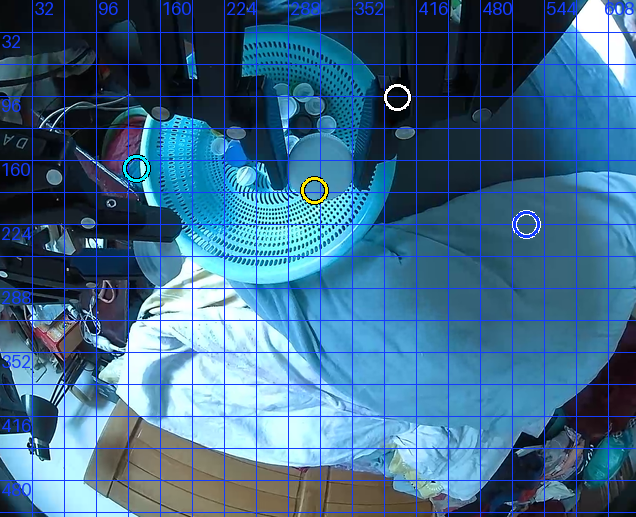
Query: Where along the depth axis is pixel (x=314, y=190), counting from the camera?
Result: 12.1 cm
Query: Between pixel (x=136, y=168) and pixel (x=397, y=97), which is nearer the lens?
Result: pixel (x=397, y=97)
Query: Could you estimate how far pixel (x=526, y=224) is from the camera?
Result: 37.6 cm
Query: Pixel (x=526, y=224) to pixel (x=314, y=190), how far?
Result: 47.6 cm
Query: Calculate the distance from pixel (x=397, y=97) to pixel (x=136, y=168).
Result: 74.1 cm
